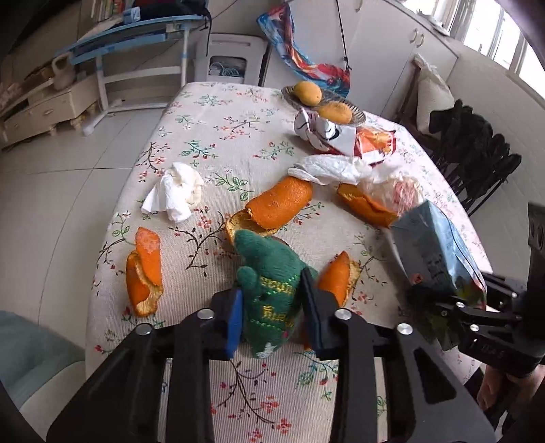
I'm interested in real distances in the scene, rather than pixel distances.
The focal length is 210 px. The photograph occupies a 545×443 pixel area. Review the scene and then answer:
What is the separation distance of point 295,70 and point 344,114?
849 mm

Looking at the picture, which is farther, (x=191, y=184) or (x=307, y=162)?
(x=307, y=162)

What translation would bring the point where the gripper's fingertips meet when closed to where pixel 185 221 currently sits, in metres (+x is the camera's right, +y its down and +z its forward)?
(-0.063, -0.035, 0.016)

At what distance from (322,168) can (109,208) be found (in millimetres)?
761

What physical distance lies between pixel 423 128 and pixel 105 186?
1615 mm

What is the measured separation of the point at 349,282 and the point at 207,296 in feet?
0.32

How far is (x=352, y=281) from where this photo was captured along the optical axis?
0.467 feet

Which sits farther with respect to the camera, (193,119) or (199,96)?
(199,96)

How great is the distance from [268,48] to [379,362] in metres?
1.23

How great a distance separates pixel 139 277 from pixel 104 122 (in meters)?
1.41

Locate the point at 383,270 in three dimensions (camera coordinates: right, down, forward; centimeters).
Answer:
(9.8, 4.2, 16.1)

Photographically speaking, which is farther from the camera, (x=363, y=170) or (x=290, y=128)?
(x=290, y=128)

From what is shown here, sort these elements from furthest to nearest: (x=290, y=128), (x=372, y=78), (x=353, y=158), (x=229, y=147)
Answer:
(x=372, y=78), (x=290, y=128), (x=229, y=147), (x=353, y=158)

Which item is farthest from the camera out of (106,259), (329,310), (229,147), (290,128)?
(290,128)

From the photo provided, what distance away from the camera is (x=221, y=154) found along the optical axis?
0.652 feet

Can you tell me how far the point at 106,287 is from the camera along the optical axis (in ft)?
0.33

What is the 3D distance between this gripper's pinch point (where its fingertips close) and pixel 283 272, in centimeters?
2.6

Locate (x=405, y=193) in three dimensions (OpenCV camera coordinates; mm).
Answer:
(134, -28, 179)

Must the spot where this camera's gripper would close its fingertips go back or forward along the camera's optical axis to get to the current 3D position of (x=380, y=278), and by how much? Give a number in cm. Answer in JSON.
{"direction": "forward", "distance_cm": 2.4}

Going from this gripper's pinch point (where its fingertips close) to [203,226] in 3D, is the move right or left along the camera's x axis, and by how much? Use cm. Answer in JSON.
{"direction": "left", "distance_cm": 4.9}

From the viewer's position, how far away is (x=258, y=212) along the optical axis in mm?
141

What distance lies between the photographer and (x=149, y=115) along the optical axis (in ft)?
3.18

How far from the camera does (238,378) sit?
0.307ft

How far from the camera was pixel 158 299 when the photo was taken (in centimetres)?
11.0

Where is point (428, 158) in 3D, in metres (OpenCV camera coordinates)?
(0.332, -0.132, 0.337)

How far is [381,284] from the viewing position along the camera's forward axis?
15.1 centimetres

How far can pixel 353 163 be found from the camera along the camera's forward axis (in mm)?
175
